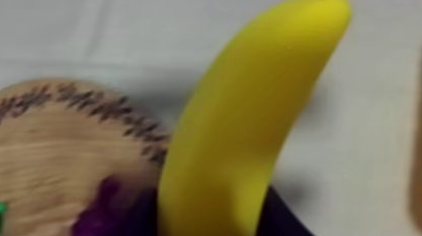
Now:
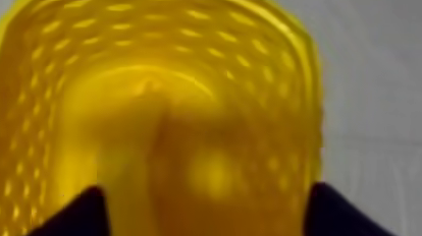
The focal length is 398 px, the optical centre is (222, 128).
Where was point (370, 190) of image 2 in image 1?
out of view
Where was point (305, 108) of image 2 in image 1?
out of view
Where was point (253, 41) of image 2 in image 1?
out of view
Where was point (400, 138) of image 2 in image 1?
out of view
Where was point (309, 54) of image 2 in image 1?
out of view
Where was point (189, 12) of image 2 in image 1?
out of view
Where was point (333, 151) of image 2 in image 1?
out of view
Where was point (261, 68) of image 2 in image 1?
out of view
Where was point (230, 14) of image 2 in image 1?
out of view
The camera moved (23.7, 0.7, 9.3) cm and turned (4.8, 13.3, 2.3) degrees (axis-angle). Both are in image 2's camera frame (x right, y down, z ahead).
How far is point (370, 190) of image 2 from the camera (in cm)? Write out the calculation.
Match in image 1: out of view, so can't triangulate
Estimated depth ≈ 32.4 cm
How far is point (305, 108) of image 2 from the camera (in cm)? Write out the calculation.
Match in image 1: out of view, so can't triangulate
Estimated depth ≈ 22.9 cm
